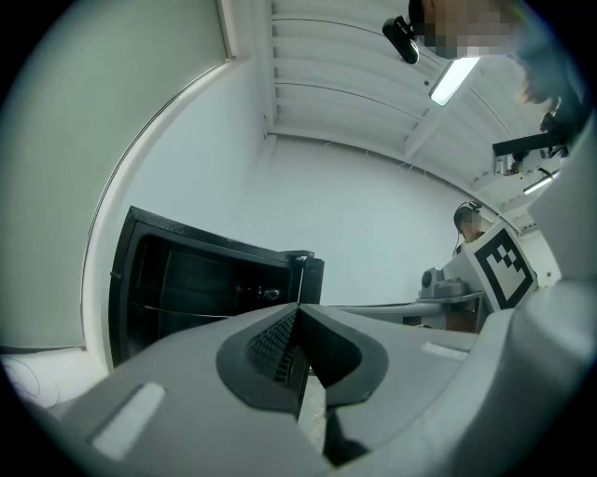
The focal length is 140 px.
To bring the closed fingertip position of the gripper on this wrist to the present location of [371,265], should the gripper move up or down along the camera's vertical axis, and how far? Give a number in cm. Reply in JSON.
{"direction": "down", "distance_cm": 24.4}

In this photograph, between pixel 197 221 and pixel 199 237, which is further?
pixel 197 221

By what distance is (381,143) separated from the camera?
1.596m

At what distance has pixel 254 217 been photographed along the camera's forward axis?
134.8cm

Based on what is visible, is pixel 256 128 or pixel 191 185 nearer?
pixel 191 185

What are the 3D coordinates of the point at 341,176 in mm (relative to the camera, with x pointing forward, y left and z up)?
(1541, -495, 697)

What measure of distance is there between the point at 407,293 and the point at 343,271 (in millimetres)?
845

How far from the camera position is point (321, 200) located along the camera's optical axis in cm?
144.1

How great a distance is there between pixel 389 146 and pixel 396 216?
1.040 metres

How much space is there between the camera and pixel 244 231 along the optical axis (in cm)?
131.1

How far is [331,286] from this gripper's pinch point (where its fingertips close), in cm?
126.1

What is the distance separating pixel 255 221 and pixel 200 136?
865mm

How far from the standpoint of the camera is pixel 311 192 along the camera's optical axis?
145.4 centimetres

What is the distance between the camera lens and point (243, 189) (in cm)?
132.2

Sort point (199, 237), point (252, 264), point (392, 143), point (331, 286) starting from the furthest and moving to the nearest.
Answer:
point (392, 143), point (331, 286), point (252, 264), point (199, 237)

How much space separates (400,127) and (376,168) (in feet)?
2.207

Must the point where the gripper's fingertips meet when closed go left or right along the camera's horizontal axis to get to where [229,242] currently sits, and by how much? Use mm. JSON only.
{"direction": "left", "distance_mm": 140}

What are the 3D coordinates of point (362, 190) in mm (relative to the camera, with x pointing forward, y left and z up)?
(1524, -733, 532)

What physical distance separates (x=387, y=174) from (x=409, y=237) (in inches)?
34.49

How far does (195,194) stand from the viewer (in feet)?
2.235

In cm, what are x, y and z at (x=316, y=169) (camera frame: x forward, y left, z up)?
(153.7, -19.9, 77.8)

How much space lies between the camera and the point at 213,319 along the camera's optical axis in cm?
26.3

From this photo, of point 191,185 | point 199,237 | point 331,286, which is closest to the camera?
point 199,237

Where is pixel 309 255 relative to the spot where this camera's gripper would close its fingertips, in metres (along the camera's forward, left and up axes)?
(0.218, -0.015, 0.007)

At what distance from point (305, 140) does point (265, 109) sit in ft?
2.087

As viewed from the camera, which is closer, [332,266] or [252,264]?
[252,264]

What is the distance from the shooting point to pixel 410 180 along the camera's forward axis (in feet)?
5.512
